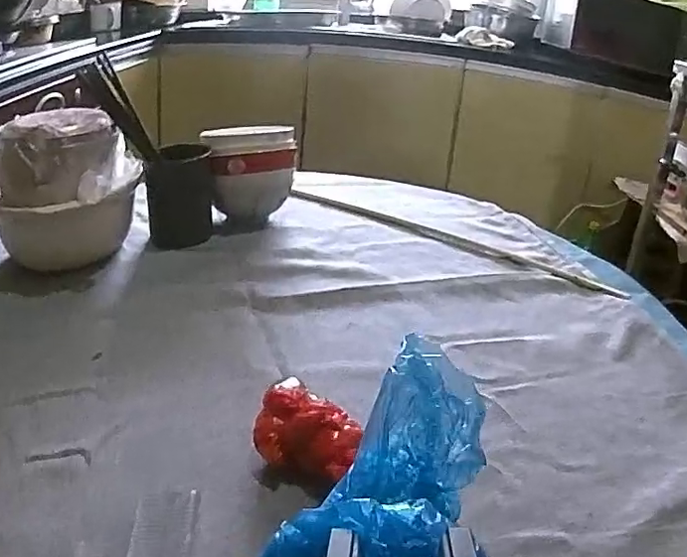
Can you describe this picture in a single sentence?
A gripper's view of a cloth-covered round table in a kitchen, with crumpled blue and red plastic near the front and bowls and a dark cup of sticks further back.
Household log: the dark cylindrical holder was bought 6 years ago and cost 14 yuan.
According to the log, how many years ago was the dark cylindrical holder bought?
6 years ago
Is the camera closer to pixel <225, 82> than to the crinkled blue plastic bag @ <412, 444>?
No
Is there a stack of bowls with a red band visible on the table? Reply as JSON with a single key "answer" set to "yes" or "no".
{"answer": "yes"}
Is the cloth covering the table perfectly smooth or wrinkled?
The cloth is wrinkled.
